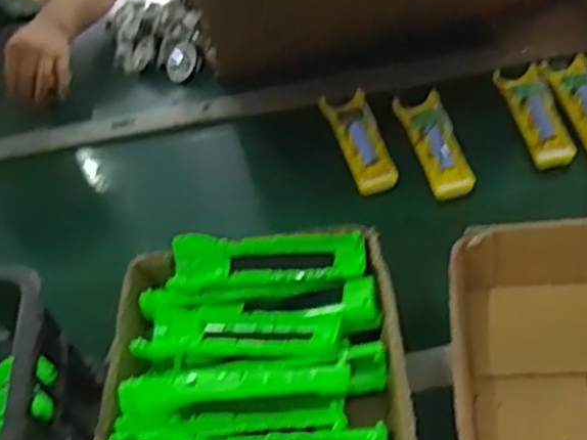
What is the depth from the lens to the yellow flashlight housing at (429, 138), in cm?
78.2
